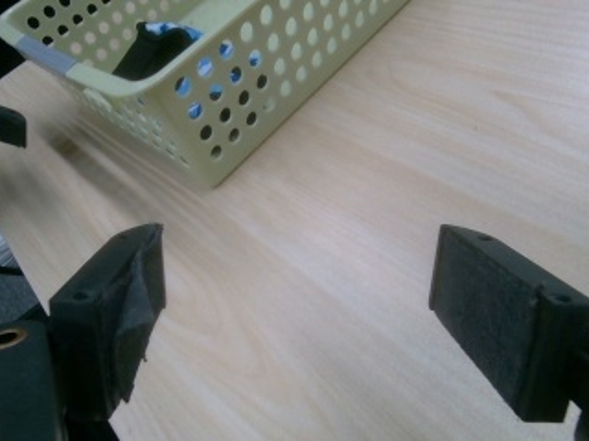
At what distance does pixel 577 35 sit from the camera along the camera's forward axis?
241 millimetres

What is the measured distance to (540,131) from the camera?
0.210m

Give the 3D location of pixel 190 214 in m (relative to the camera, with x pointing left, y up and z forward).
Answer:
(0.062, 0.004, 0.232)

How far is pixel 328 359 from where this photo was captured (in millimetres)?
169

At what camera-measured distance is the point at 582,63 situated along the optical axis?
229mm

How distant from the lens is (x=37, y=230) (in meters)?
0.255

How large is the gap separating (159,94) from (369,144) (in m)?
0.118

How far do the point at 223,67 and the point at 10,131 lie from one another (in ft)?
0.544

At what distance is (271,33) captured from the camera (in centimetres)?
20.9

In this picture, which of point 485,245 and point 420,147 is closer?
point 485,245

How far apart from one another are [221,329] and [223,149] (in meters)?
0.100

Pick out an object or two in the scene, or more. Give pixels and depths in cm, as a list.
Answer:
- cloth (151, 43): 27.9 cm

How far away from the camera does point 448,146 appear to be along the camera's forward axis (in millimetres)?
218

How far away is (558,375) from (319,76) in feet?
0.734

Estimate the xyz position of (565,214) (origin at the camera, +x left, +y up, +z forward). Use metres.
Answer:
(-0.117, 0.003, 0.183)

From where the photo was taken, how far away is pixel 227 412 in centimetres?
16.5

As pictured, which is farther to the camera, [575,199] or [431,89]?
[431,89]

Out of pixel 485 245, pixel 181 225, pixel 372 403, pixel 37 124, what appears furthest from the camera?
pixel 37 124
